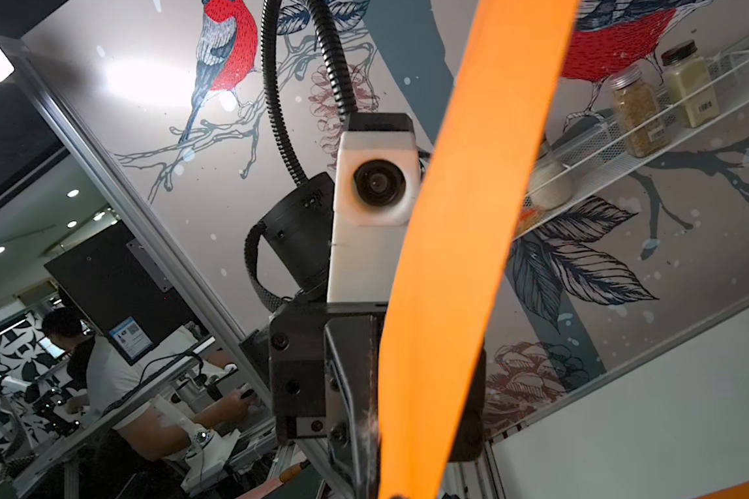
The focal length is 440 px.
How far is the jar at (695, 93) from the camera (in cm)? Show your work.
Physical size ≈ 10.8 cm
Edge pixels: (673, 48), (709, 120)
Size in the image = √((709 − 673)² + (120 − 48)²) = 80 px
Depth = focal length × physical size ÷ size in the image = 440 × 10.8 ÷ 80 = 59.4 cm
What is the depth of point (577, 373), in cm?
86.7
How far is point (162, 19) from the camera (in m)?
0.67
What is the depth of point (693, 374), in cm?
69.0
